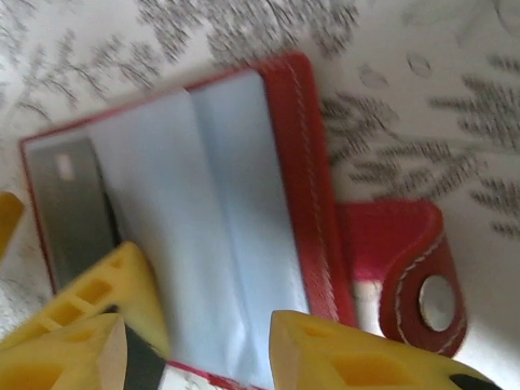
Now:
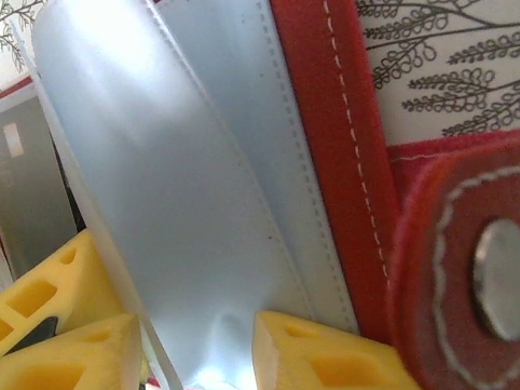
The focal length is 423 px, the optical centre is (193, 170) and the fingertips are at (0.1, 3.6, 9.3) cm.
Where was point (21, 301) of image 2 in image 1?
[85, 294]
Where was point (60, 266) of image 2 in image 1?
[112, 269]
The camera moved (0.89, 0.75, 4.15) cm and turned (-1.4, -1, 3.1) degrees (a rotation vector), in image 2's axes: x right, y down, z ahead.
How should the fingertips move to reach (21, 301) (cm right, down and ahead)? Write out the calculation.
Same point in image 1: (85, 294)
Lens distortion: small
Corrected for the turn = (85, 294) rotated by (1.4, 1, -3.1) degrees = (100, 288)
Parallax in x = 100 − 21 = 79 px
Pixels from centre = 100 − 193 = -93 px
Depth = (focal length × move right − pixels from centre × move ahead) ÷ parallax = (423 × 0.89 − (-93) × 4.15) ÷ 79 = (376.47 − (-385.95)) ÷ 79 = 762.42 ÷ 79 = 9.7 cm
Right of the camera = (x − centre x) × depth ÷ focal length = (21 − 193) × 9.7 ÷ 423 = -3.9 cm
Down from the camera = (y − centre y) × depth ÷ focal length = (301 − 170) × 9.7 ÷ 423 = 3.0 cm
From the fingertips = (right, down, depth) − fingertips = (-3.9, 3.0, 9.7) − (0.1, 3.6, 9.3) = (-4.0, -0.6, 0.4) cm
Between the fingers? maybe
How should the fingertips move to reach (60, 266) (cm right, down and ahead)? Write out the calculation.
Same point in image 1: (112, 269)
Lens distortion: small
Corrected for the turn = (112, 269) rotated by (1.4, 1, -3.1) degrees = (125, 262)
Parallax in x = 125 − 60 = 65 px
Pixels from centre = 125 − 193 = -68 px
Depth = (focal length × move right − pixels from centre × move ahead) ÷ parallax = (423 × 0.89 − (-68) × 4.15) ÷ 65 = (376.47 − (-282.2)) ÷ 65 = 658.67 ÷ 65 = 10.1 cm
Right of the camera = (x − centre x) × depth ÷ focal length = (60 − 193) × 10.1 ÷ 423 = -3.2 cm
Down from the camera = (y − centre y) × depth ÷ focal length = (266 − 170) × 10.1 ÷ 423 = 2.3 cm
From the fingertips = (right, down, depth) − fingertips = (-3.2, 2.3, 10.1) − (0.1, 3.6, 9.3) = (-3.3, -1.3, 0.8) cm
Between the fingers? maybe
